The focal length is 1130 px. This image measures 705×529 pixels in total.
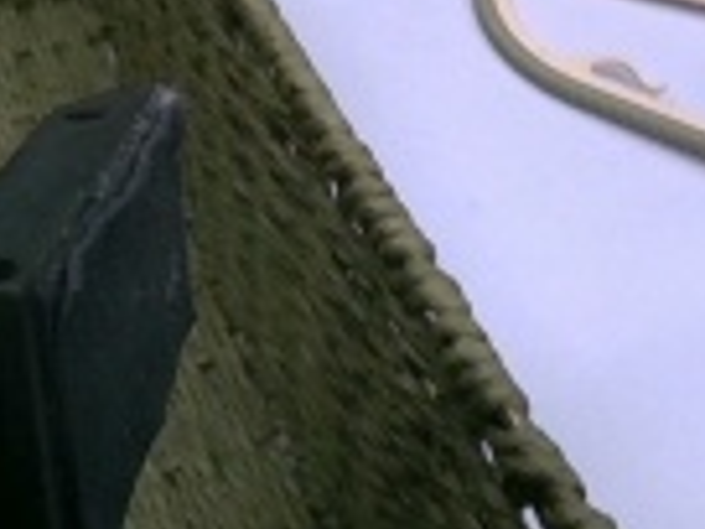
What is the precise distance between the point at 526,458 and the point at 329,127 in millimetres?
61

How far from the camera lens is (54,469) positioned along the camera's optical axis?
0.257 feet

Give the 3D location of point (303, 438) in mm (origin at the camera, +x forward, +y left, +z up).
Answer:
(251, 10, -37)

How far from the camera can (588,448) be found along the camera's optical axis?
0.27 metres

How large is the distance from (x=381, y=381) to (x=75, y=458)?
0.10 metres

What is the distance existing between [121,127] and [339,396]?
0.390ft

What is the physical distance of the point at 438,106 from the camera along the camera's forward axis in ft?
1.13

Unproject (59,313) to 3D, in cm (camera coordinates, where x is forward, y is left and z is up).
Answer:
(7.6, 1.9, -0.3)

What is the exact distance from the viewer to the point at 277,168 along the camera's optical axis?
201 mm

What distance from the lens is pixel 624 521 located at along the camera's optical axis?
0.864ft

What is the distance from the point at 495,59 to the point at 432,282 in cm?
21.9

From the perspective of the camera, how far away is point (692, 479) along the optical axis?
269 mm

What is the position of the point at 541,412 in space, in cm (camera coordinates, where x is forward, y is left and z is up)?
(28.0, -4.7, -3.6)

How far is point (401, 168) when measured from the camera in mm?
329

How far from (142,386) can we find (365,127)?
0.25m

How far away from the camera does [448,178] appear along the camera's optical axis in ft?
1.07

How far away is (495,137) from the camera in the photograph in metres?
0.34

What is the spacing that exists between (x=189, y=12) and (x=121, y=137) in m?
0.14
